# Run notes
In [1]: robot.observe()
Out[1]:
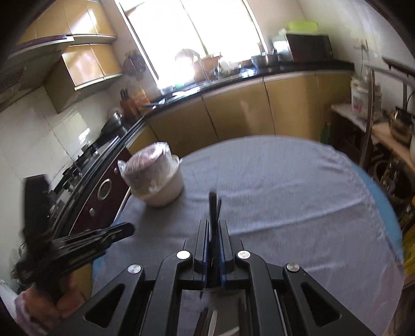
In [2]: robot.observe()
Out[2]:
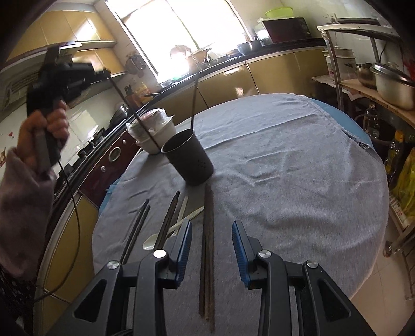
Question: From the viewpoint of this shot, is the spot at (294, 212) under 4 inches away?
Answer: No.

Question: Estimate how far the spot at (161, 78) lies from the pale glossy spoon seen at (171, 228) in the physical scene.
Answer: 72.4 inches.

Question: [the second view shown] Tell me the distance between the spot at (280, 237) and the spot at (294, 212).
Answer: 1.7 inches.

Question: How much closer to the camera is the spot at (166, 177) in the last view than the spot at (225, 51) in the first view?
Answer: 27.7 inches.

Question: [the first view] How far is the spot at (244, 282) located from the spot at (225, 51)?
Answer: 67.3 inches.

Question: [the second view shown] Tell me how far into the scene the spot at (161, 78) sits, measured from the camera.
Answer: 58.9 inches.

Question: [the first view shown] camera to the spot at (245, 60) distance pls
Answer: 46.0 inches.

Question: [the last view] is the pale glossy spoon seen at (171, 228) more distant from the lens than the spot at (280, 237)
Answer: Yes.

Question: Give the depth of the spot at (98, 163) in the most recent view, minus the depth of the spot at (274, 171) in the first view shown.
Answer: 7.3 inches.

